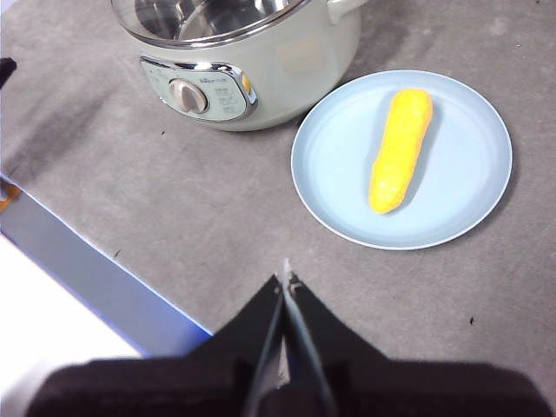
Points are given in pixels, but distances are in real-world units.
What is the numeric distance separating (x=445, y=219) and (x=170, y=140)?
0.32m

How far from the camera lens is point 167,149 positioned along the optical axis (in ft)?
1.53

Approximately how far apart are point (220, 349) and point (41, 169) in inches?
20.26

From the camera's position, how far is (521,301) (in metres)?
0.31

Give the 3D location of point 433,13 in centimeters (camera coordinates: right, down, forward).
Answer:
(17.7, -23.0, 46.7)

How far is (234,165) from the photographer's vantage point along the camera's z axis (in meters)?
0.43

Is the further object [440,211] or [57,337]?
[57,337]

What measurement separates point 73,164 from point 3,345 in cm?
21.5

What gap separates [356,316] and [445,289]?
7.7cm

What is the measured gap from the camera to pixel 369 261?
1.157ft

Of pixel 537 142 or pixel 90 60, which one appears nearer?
pixel 537 142

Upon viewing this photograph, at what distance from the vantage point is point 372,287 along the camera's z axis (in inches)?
13.47

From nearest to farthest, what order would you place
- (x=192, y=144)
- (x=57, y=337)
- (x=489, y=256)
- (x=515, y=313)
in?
(x=515, y=313) → (x=489, y=256) → (x=57, y=337) → (x=192, y=144)

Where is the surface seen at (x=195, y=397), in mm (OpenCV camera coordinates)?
(-12, 25, 53)

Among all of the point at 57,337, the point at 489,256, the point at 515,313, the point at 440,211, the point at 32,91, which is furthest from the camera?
the point at 32,91

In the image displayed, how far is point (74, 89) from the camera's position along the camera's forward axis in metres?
0.55

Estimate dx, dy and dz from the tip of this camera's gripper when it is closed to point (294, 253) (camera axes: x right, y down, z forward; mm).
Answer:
(10, 18, 239)

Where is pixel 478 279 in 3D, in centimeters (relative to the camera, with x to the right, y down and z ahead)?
(16.0, 6.0, 32.6)

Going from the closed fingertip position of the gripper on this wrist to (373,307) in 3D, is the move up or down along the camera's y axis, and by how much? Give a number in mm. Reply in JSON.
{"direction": "down", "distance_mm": 60}

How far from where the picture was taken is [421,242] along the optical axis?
33.5cm

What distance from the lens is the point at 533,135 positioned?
1.218 ft

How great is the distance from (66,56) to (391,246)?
0.56m

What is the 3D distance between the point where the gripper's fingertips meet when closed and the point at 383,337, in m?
0.22

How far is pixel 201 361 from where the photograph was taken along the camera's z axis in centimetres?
5.7

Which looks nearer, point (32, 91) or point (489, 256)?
point (489, 256)

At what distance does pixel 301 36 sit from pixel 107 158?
0.28 meters

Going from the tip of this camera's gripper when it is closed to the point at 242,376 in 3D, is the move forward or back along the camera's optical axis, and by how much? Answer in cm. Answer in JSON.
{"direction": "back", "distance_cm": 7.1}
